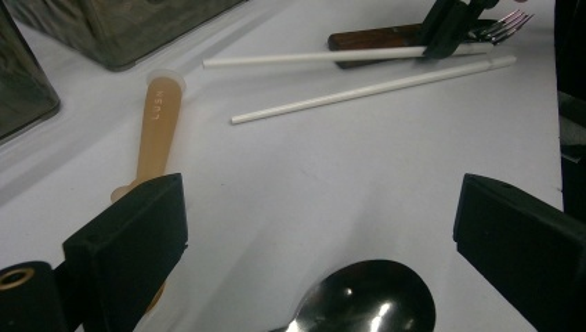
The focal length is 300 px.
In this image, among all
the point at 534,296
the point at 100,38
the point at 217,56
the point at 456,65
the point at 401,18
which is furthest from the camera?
the point at 401,18

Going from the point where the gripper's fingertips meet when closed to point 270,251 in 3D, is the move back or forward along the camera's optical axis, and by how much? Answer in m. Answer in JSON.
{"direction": "forward", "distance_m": 0.018}

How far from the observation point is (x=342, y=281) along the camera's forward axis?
4.50 inches

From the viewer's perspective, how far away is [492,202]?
70mm

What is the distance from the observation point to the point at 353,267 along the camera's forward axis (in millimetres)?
118

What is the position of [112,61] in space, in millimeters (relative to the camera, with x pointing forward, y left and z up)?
(181, 110, 64)

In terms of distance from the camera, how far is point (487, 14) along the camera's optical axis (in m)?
0.311

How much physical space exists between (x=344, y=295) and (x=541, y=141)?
7.23 inches

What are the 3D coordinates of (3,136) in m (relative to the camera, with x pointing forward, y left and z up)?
(0.146, 0.142, 0.015)

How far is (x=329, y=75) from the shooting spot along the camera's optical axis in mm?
213

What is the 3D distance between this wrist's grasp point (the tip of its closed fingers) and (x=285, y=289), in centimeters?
4.6

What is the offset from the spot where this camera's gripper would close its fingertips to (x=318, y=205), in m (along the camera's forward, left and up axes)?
(0.035, -0.003, -0.012)

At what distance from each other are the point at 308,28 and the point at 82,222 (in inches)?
8.29

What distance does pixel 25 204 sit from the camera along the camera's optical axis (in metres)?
0.131

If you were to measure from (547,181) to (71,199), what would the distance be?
0.257 metres

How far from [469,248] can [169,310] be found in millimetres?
105

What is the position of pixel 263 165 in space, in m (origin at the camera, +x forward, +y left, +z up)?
(0.159, 0.016, 0.001)

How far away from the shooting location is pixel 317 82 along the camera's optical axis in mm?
206

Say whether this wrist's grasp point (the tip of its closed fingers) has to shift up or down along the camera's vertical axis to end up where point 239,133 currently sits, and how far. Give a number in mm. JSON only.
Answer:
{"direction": "up", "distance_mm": 26}

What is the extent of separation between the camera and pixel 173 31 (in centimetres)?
20.7

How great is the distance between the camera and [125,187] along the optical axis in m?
0.127

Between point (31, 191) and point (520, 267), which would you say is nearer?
point (520, 267)

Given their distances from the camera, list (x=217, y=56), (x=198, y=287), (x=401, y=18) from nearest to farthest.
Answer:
(x=198, y=287)
(x=217, y=56)
(x=401, y=18)

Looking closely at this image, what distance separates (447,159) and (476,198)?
113 millimetres

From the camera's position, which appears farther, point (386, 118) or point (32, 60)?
point (386, 118)

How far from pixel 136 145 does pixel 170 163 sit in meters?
0.022

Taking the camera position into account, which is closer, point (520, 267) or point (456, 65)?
point (520, 267)
